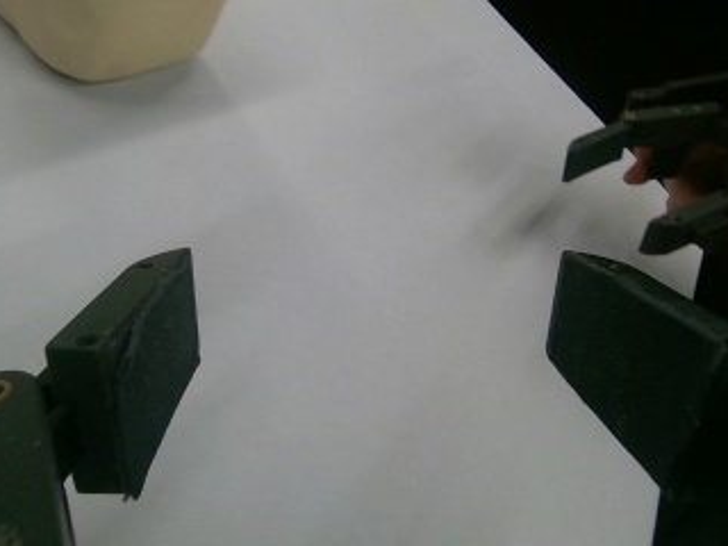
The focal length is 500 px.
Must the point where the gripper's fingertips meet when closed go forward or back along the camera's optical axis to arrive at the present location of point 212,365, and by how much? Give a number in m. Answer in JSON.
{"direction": "forward", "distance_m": 0.060}

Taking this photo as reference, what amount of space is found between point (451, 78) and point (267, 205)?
0.22 metres

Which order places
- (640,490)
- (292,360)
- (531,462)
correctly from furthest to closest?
(640,490) > (531,462) > (292,360)

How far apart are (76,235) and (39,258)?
1.5cm

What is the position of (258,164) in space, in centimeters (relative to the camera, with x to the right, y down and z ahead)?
(-5.0, -5.1, 23.1)

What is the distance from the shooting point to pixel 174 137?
0.21m

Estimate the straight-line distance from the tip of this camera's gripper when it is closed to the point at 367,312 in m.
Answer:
0.11

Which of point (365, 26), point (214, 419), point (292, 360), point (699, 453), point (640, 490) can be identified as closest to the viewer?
point (699, 453)

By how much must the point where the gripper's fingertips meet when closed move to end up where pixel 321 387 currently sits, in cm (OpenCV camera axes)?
(-1.7, 4.3, 8.1)

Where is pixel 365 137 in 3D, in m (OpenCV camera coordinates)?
(0.000, -0.078, 0.287)

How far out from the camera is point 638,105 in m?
0.30

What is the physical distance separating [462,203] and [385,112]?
7.4 centimetres

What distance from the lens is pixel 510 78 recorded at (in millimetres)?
434

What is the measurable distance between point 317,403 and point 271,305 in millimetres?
43

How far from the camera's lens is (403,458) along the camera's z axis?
0.20 meters

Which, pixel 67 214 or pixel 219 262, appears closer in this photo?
pixel 67 214

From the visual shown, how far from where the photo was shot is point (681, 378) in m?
0.08

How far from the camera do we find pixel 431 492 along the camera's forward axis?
0.20 metres

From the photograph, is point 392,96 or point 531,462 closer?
point 531,462

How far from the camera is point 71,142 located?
182 millimetres

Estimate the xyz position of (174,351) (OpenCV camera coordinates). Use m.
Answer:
(-0.035, 0.014, 0.087)

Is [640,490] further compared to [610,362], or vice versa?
[640,490]

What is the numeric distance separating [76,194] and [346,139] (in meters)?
0.15

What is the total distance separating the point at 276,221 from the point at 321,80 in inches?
4.56

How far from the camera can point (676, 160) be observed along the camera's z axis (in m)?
0.31

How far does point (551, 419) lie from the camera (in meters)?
0.26

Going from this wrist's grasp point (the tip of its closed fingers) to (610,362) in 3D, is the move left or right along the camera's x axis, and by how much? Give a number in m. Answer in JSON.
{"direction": "right", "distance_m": 0.042}
